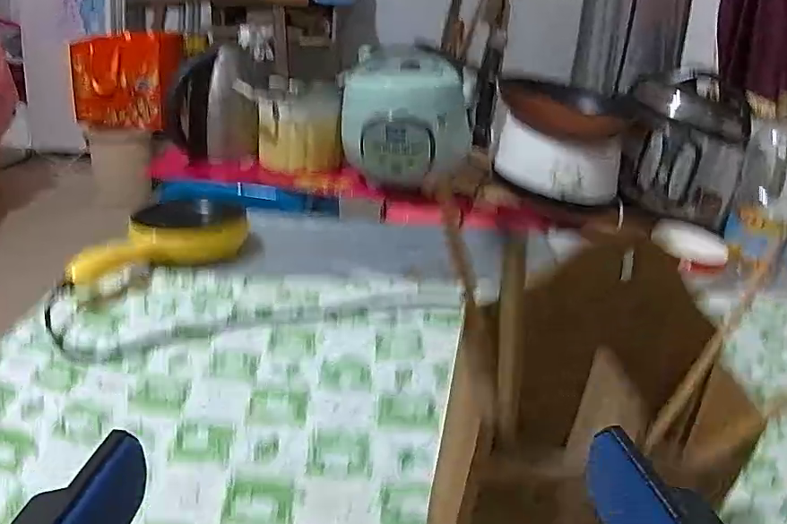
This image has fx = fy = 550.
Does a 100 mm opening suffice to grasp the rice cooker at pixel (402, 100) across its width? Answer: no
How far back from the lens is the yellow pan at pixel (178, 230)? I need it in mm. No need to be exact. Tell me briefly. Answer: I'd say 623 mm.
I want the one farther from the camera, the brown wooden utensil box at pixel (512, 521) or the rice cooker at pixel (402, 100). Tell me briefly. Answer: The rice cooker is farther.
